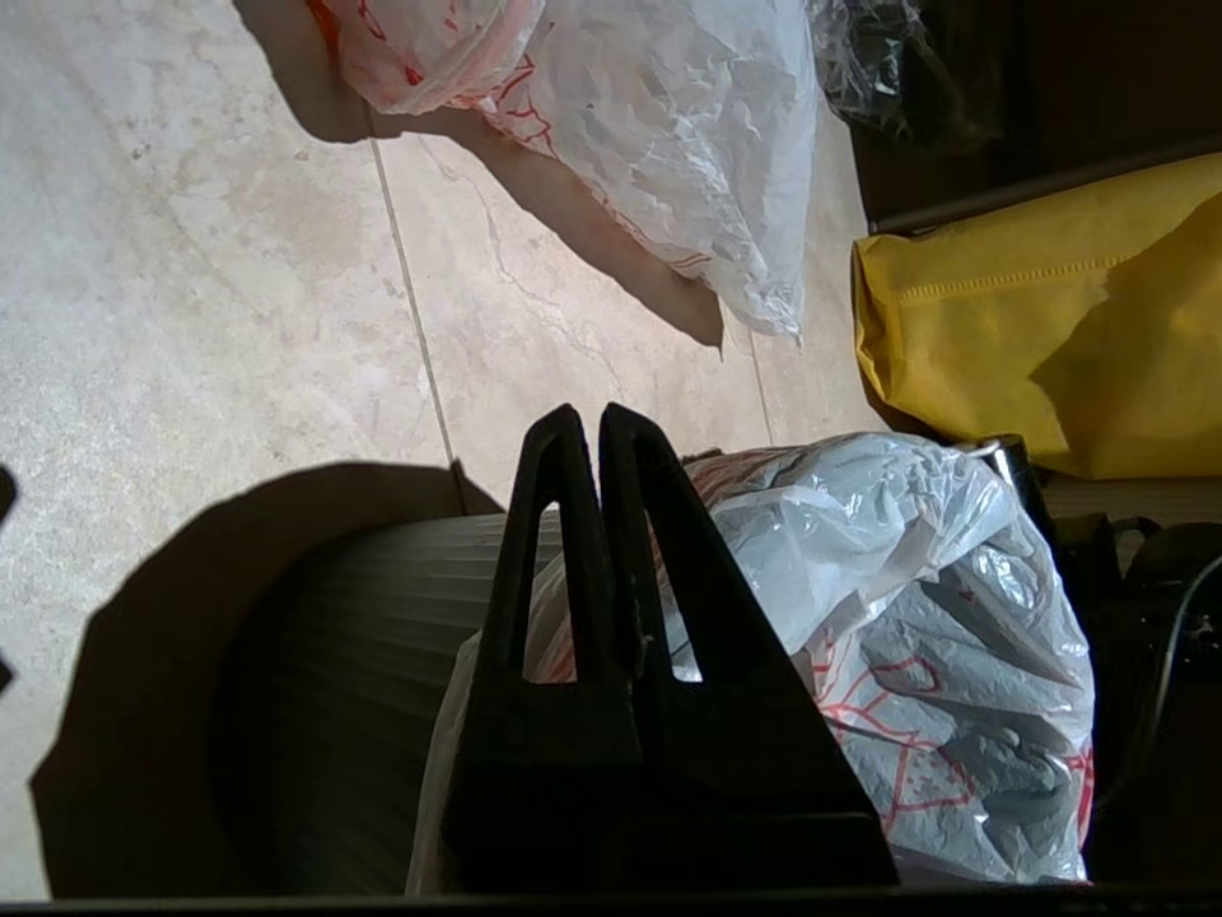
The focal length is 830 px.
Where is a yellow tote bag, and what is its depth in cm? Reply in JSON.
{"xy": [1097, 320], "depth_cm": 58.4}
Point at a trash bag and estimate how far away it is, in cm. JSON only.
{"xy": [656, 93], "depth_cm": 38.4}
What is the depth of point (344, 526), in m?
0.414
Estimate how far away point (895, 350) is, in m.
0.676
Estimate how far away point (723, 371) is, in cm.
60.0
